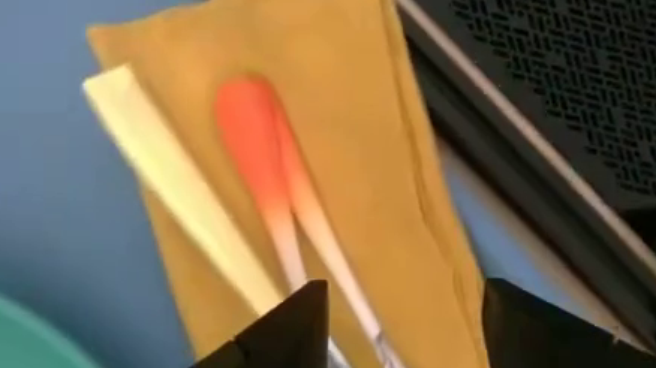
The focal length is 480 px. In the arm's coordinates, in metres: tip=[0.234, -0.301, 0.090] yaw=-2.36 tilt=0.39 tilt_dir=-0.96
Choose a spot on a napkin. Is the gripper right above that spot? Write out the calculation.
Napkin: at (300, 27)
Spot straight below the gripper: (372, 269)
Gap right in the image ≈ -0.026 m
Gap up in the image ≈ 0.083 m
Image right, in the arm's axes = (cos(yaw), sin(yaw)) = (cos(-2.36), sin(-2.36)) = (-0.710, -0.704)
Image up, in the arm's axes = (-sin(yaw), cos(yaw)) = (0.704, -0.710)
Move = gap right × image right + gap up × image up = -0.026 × (-0.710, -0.704) + 0.083 × (0.704, -0.710) = (0.077, -0.041) m
Target = tip + move = (0.234, -0.301) + (0.077, -0.041) = (0.311, -0.342) m
Length of the move = √(0.077² + (-0.041)²) = 0.087 m
Lined up (within 0.02 m)? 0.087 ≥ 0.02, so no
